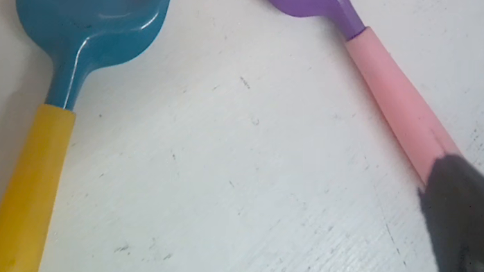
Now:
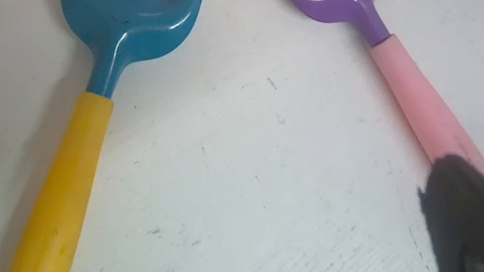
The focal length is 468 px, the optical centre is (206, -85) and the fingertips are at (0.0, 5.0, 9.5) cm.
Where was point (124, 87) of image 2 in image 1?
[87, 96]
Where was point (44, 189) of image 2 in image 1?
[0, 214]
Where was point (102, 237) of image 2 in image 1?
[66, 259]
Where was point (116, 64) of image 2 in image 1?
[78, 72]
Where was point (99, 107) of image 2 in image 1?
[60, 120]
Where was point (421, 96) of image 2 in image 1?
[397, 90]
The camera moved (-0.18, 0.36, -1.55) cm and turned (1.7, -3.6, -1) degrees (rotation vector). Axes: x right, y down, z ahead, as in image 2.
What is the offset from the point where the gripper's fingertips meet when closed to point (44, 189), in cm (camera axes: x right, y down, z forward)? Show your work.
Match in image 1: (0, 214)
Lens distortion: small
Without the rotation = (0, 214) rotated by (-1.7, 3.6, 1) degrees = (25, 222)
Disparity in y = 222 - 189 = 33 px
Pixels from centre = 222 - (-85) = 307 px
Depth = (focal length × move down - pixels from centre × move ahead) / disparity = (468 × 0.36 - 307 × (-1.55)) / 33 = (168.48 - (-475.85)) / 33 = 644.33 / 33 = 19.5 cm
Right of the camera ≈ -6.7 cm
Down from the camera ≈ 10.7 cm
Offset = (right, down, depth) - fingertips = (-6.7, 10.7, 19.5) - (0.0, 5.0, 9.5) = (-6.7, 5.7, 10.0) cm
Would closing now pinch that exact spot? no
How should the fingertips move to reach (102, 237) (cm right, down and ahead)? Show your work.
Match in image 1: (66, 259)
Lens distortion: small
Without the rotation = (66, 259) rotated by (-1.7, 3.6, 1) degrees = (89, 272)
Disparity in y = 272 - 237 = 35 px
Pixels from centre = 272 - (-85) = 357 px
Depth = (focal length × move down - pixels from centre × move ahead) / disparity = (468 × 0.36 - 357 × (-1.55)) / 35 = (168.48 - (-553.35)) / 35 = 721.83 / 35 = 20.6 cm
Right of the camera ≈ -4.6 cm
Down from the camera ≈ 13.3 cm
Offset = (right, down, depth) - fingertips = (-4.6, 13.3, 20.6) - (0.0, 5.0, 9.5) = (-4.6, 8.3, 11.1) cm
Would closing now pinch that exact spot? no
